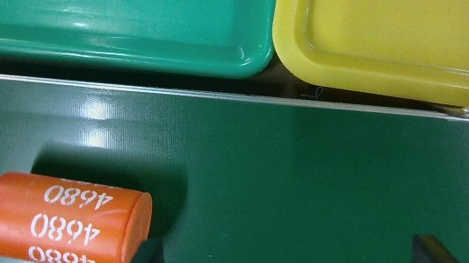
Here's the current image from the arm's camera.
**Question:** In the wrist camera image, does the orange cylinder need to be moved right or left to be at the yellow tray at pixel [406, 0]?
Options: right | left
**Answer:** right

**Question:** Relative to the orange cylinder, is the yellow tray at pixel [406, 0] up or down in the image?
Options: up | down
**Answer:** up

